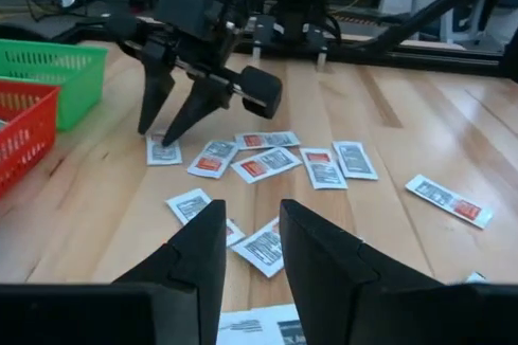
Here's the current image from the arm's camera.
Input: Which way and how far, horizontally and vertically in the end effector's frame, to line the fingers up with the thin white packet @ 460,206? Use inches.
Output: right: 7.3 in, then down: 3.1 in
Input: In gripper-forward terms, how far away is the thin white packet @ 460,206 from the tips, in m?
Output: approximately 0.156 m
